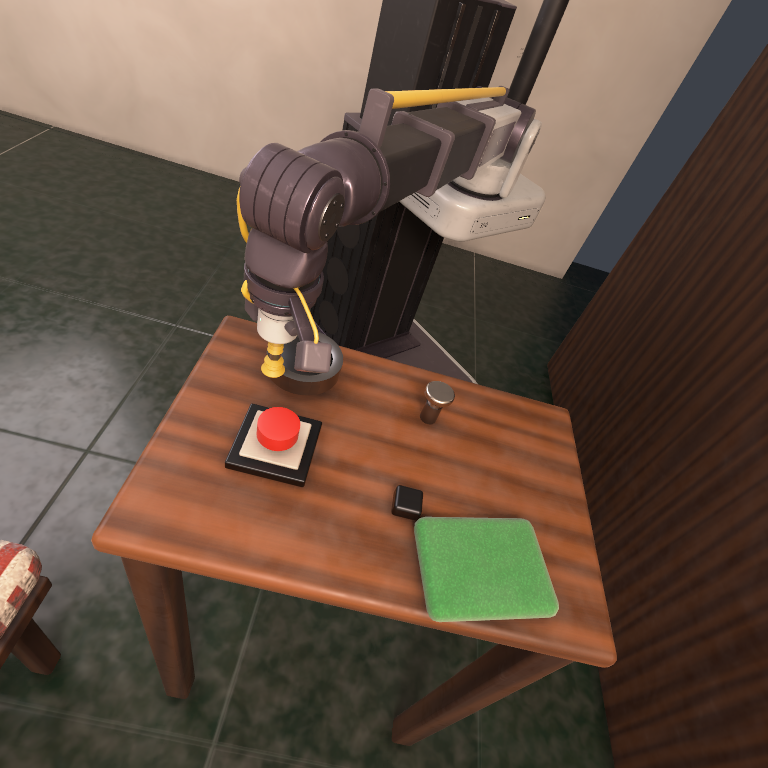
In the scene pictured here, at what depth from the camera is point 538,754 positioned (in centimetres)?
117.0

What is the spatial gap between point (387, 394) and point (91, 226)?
200.5 centimetres

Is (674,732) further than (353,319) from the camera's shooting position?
No

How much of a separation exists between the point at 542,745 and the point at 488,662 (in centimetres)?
69.0

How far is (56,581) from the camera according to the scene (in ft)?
3.829

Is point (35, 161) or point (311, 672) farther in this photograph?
point (35, 161)

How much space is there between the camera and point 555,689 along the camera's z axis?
1.281m

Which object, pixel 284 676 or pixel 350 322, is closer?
pixel 284 676

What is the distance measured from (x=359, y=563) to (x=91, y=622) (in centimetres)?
94.1

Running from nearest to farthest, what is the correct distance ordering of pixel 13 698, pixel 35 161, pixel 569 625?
pixel 569 625
pixel 13 698
pixel 35 161

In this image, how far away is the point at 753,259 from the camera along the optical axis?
118.2cm

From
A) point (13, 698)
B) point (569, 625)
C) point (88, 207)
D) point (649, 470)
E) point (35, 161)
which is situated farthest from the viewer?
point (35, 161)

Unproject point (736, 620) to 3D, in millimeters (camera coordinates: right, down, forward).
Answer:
(710, 476, 973)

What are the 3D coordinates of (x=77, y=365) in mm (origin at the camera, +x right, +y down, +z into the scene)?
(-1017, -61, 1603)

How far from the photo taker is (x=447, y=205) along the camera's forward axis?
3.470 ft

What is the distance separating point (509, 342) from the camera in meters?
2.294

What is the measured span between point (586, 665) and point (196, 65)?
9.537 ft

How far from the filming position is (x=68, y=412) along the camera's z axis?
1479 mm

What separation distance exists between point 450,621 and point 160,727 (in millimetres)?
891

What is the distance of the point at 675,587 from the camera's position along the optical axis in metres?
1.148

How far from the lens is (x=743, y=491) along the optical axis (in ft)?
3.399

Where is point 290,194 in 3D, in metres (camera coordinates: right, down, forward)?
(-0.067, -0.137, 0.348)

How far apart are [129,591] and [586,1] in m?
2.654
